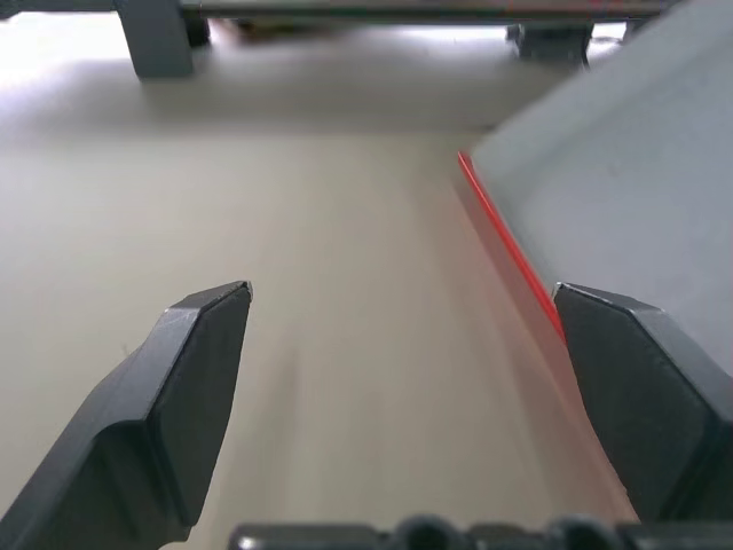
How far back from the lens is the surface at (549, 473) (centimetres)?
roughly 11.7 cm
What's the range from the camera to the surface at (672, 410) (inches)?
roughly 2.5 in
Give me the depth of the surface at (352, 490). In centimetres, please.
roughly 11.4 cm
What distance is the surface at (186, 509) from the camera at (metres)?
roughly 0.069 m
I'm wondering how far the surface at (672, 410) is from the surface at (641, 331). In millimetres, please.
roughly 13 mm
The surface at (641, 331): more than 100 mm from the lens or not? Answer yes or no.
no
